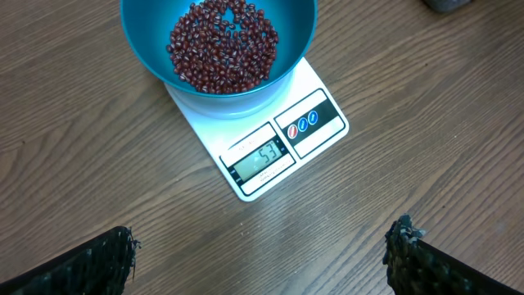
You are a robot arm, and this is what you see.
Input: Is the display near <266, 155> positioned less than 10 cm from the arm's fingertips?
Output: No.
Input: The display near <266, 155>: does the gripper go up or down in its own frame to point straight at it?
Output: You'd move down.
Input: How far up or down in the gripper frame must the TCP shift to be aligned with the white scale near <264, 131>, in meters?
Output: Go 0.041 m down.
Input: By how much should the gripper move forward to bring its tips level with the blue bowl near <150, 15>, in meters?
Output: Looks like 0.211 m.
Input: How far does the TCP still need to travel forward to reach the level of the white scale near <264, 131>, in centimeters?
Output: I'd say 20.1 cm.
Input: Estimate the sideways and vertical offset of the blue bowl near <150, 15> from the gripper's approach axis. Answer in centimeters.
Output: It's 10.8 cm left and 7.5 cm up.
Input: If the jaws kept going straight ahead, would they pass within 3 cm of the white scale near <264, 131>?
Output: No.
